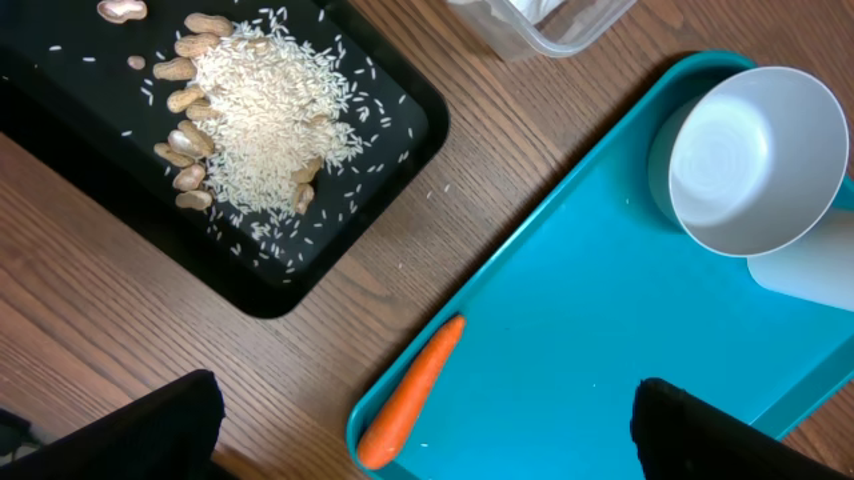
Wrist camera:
Lateral offset direction of the carrot relative to the TCP: left or right? Use a full sentence.
Relative to my fingers, the carrot is on my left.

The black tray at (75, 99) sideways from the fingers: how far in inches? Use a full sentence.
With respect to the gripper tips, the lateral displacement of the black tray is 8.9 inches left.

wrist view, how much up or down to line the jaws with the carrot in inches? Use a full sentence.
In the tool frame, the carrot's up/down displacement from the approach line is 7.9 inches down.

How far does the carrot lie from the point of view of this shot in inches? Use a full sentence.
The distance from the camera to the carrot comes out to 12.6 inches.

Relative to the claw's center line in the wrist camera, how far up or down is the black tray in inches? Use a full sentence.
In the gripper frame, the vertical correction needed to align with the black tray is 1.3 inches up.

how far forward along the gripper's pointing direction is the black tray relative to the finger tips
Use inches. Use a full sentence.
In the pointing direction, the distance still to close between the jaws and the black tray is 8.5 inches.

